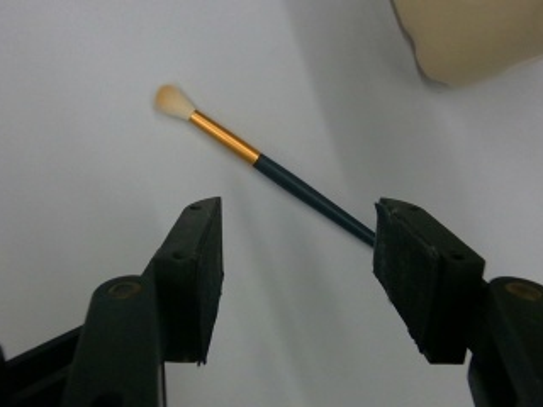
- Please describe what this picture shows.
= A brush with pale bristles, a copper-gold band and a dark handle lies on a pale surface between and beyond two black gripper jaws, with part of a smooth beige object at the top right.
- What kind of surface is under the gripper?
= A plain, pale white or grey surface.
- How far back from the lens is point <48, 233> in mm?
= 166
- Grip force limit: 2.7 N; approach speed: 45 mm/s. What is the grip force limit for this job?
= The grip force limit is 2.7 N.
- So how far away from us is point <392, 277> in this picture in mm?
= 91
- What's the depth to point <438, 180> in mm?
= 182
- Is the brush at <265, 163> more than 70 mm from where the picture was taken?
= yes
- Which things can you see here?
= I can see a brush, part of a beige object in the top right corner, and the two black jaws of the gripper.
